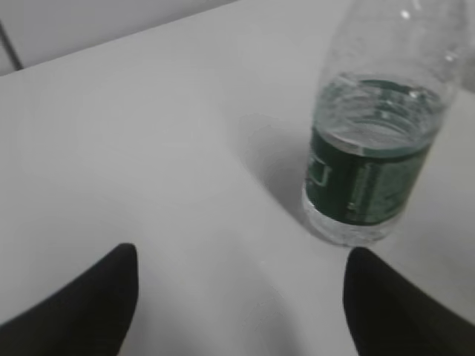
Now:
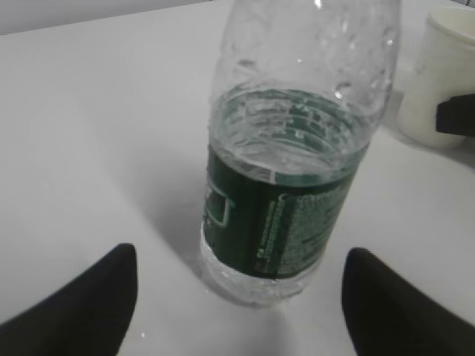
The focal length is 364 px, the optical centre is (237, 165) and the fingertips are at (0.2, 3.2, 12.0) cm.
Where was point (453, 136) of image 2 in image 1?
out of view
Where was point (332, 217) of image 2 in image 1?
[410, 179]
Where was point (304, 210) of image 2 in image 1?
[387, 174]
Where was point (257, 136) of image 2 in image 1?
[351, 118]
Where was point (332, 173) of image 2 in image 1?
[411, 146]
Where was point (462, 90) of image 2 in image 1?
out of view
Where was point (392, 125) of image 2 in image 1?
out of view
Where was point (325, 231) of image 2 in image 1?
[404, 190]
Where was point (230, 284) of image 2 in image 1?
[327, 229]
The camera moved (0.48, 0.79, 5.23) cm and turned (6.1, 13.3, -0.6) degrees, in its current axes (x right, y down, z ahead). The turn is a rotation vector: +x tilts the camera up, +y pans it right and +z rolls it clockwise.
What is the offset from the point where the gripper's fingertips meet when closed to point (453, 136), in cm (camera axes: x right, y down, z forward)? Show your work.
Same point in image 1: out of view, so can't triangulate
Depth by eye ≈ 28.3 cm
Right of the camera ≈ 16.6 cm
Down from the camera ≈ -2.2 cm
Offset = (right, down, depth) − fingertips = (16.6, -2.2, 28.3) − (0.2, 3.2, 12.0) = (16.4, -5.4, 16.3) cm
Would the fingertips close on that exact spot? no
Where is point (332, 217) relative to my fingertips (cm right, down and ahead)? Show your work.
Same point in image 1: (410, 179)
Lens distortion: small
With the camera's turn undone = (410, 179) rotated by (-6.1, -13.3, 0.6) degrees = (316, 217)
Shift in x = 316 − 332 = -16 px
Pixels from centre = 316 − 237 = 79 px
Depth = (focal length × move right − pixels from centre × move ahead) / shift = (364 × 0.48 − 79 × 5.23) / (-16) = (174.72 − 413.17) / (-16) = -238.45 / (-16) = 14.9 cm
Right of the camera = (x − centre x) × depth / focal length = (332 − 237) × 14.9 / 364 = 3.9 cm
Down from the camera = (y − centre y) × depth / focal length = (217 − 165) × 14.9 / 364 = 2.1 cm
Offset = (right, down, depth) − fingertips = (3.9, 2.1, 14.9) − (0.2, 3.2, 12.0) = (3.7, -1.1, 2.9) cm
Would the fingertips close on that exact spot? no
